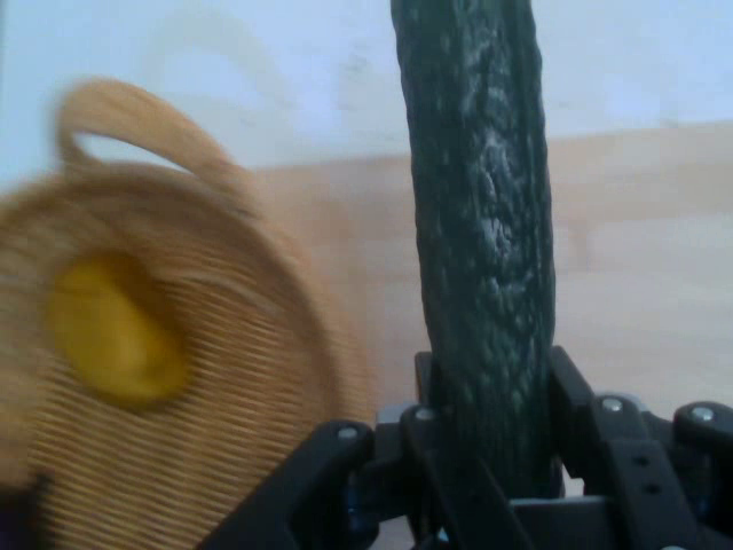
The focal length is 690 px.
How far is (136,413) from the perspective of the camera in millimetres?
352

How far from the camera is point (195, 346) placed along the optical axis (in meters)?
0.350

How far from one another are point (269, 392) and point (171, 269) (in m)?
0.080

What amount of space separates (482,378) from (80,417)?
0.905 ft

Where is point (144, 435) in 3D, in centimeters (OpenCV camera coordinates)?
(-11.2, 8.1, 35.0)

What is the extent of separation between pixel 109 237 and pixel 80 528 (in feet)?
0.479

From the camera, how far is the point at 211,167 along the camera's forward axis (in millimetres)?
300

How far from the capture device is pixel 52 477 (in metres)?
0.356

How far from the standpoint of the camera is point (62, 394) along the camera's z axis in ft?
1.188

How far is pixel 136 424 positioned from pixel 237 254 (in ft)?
0.334

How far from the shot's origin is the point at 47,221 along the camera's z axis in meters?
0.355

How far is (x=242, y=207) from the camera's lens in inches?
12.30

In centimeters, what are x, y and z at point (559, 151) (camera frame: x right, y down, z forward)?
(10.3, -6.6, 37.2)

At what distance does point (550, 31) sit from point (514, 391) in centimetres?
29.1

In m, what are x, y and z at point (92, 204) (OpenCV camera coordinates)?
(-0.138, -0.035, 0.351)

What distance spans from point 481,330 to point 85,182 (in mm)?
261

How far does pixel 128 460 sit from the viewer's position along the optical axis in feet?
1.147

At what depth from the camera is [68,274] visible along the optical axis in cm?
35.9
